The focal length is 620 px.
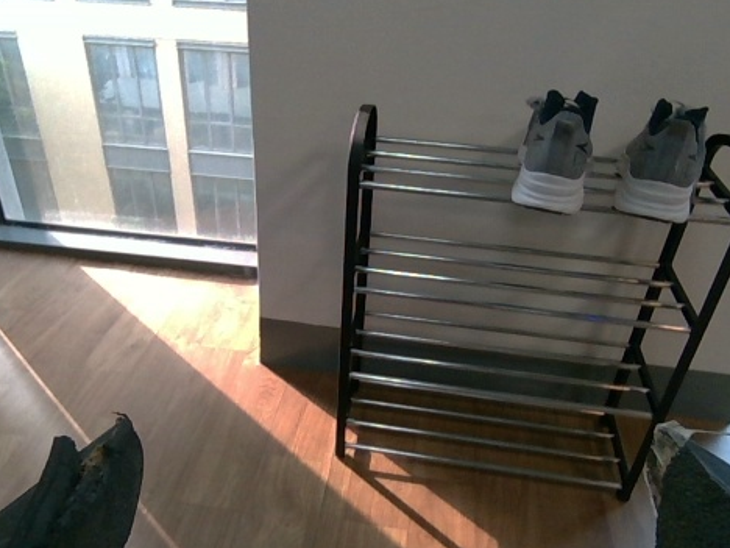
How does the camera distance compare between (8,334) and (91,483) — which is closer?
(91,483)

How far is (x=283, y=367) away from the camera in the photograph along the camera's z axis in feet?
3.87

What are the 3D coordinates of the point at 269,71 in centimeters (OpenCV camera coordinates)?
(-13.7, -28.7, 89.4)

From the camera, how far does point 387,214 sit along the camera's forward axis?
1.04 meters

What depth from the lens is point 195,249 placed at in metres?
1.58

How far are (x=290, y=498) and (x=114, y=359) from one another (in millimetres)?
512

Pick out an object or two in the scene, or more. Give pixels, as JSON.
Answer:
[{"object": "rack", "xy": [521, 320]}]

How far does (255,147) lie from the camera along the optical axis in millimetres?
967

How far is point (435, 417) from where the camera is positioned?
1080 mm

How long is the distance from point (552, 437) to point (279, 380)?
491 millimetres

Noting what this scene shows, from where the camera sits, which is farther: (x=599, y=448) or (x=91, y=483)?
(x=599, y=448)

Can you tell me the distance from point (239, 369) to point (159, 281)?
40.7 cm

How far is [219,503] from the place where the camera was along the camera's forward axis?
909mm

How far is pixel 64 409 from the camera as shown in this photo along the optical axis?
3.578ft

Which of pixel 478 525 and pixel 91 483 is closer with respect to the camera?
pixel 91 483

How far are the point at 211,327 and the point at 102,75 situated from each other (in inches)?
26.09

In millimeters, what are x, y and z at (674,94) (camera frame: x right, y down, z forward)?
(393, -227, 821)

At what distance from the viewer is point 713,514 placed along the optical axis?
83 millimetres
